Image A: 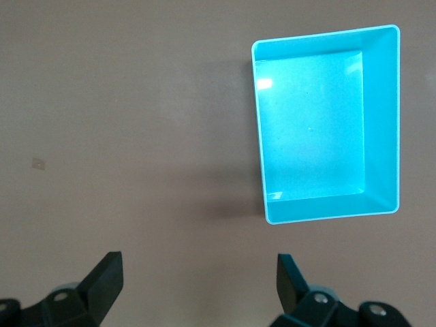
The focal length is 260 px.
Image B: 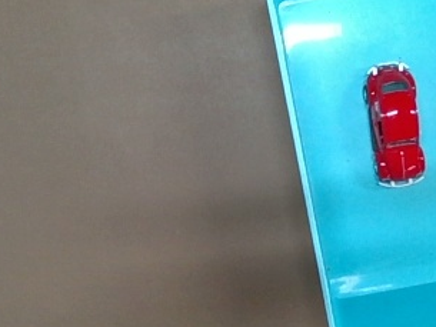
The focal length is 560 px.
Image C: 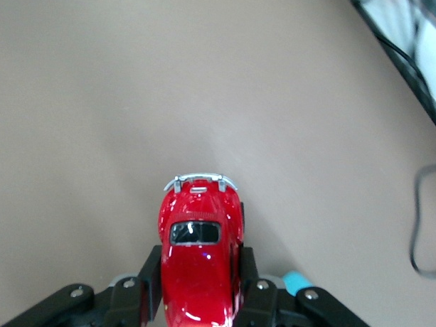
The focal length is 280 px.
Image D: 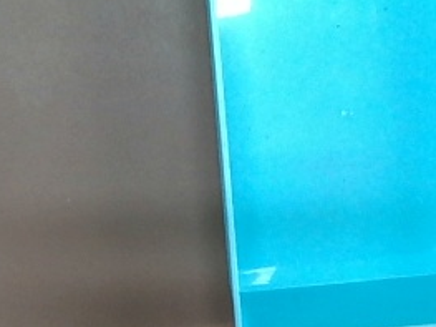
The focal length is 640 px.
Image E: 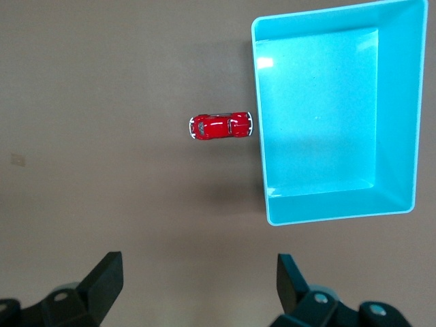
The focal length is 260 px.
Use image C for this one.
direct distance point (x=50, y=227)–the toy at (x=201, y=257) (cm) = 29.9
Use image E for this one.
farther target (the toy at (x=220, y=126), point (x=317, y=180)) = point (x=317, y=180)
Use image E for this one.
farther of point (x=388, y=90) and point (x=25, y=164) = point (x=25, y=164)
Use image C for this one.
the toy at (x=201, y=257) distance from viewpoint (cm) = 12.6
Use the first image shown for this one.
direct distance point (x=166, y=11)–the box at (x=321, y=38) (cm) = 30.2
